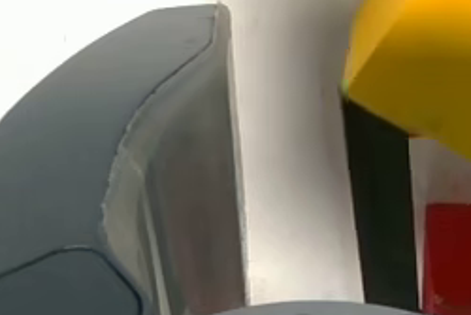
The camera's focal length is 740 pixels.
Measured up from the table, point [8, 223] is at 0.125m.
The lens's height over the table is 0.180m.
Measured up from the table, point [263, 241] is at 0.000m.
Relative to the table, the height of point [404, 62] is 0.039m.
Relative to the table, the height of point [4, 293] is 0.134m.
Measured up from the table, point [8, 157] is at 0.114m.
